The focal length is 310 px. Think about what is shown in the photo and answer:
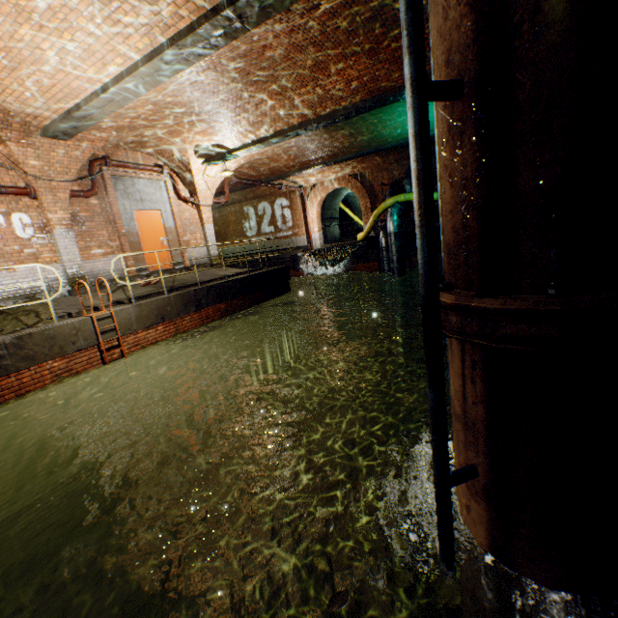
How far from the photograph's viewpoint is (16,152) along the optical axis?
7277 mm

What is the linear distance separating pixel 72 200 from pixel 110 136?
214 cm

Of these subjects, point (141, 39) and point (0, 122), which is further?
point (0, 122)

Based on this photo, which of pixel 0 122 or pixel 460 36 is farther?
pixel 0 122

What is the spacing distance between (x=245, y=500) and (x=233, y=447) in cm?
189

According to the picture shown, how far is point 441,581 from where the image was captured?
74.9 inches

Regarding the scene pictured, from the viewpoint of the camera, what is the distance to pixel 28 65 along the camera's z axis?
541cm

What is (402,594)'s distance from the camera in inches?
211

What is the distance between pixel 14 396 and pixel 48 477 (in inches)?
74.8

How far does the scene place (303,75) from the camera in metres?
7.34

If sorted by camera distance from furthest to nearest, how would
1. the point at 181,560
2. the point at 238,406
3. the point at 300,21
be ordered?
the point at 238,406
the point at 181,560
the point at 300,21

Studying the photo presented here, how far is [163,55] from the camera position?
516 centimetres

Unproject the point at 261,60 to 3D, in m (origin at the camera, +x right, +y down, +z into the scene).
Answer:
(-1.00, -5.19, 6.45)

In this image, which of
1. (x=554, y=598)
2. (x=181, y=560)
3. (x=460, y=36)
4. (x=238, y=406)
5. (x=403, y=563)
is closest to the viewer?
(x=460, y=36)

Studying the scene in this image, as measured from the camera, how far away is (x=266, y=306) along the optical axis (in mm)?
12977

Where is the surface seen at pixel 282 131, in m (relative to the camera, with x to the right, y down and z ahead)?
(-0.84, -5.59, 9.75)

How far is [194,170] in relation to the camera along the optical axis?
38.0 feet

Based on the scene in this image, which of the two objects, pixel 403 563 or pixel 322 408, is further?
pixel 322 408

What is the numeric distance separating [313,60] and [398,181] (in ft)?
37.7

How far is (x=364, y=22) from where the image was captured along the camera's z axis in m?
5.82

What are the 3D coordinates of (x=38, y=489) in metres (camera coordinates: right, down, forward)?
(-5.53, 3.67, 6.30)

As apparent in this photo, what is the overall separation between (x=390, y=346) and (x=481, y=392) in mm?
14915

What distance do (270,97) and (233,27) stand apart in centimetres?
356
